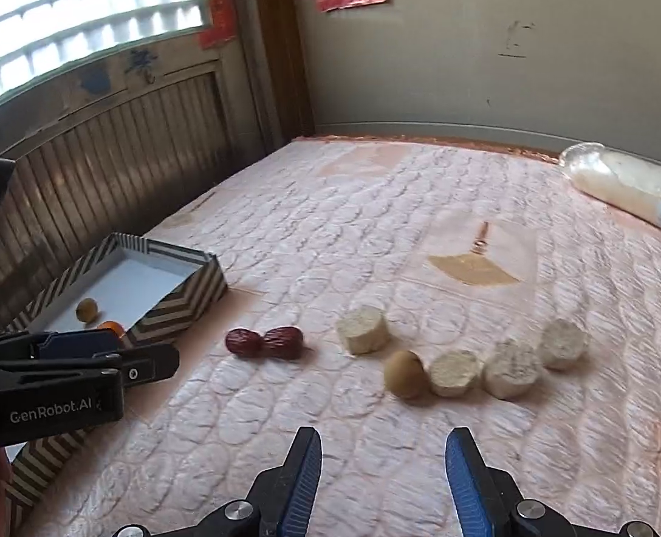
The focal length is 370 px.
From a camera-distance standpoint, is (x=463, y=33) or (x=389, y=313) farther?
(x=463, y=33)

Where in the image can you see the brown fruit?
(404, 375)

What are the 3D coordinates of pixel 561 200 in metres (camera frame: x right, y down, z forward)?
(0.260, -0.091, 0.370)

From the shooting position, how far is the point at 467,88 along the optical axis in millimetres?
669

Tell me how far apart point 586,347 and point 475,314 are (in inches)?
3.16

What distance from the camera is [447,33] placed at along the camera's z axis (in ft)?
2.05

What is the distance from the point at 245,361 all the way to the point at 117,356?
10.6 cm

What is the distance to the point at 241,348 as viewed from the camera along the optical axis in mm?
237

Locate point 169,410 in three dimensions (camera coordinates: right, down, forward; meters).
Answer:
(-0.107, 0.087, 0.215)

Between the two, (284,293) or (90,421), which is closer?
(90,421)

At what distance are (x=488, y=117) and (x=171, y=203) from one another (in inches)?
24.98

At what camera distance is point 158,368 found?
6.75 inches

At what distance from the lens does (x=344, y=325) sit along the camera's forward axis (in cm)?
23.3

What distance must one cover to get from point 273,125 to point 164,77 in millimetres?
301

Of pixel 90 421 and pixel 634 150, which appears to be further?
pixel 634 150

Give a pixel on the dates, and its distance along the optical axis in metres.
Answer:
(270, 342), 0.231 metres

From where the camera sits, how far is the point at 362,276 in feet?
0.97

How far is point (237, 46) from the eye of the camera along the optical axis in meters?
0.69

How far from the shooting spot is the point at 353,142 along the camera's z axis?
25.04 inches
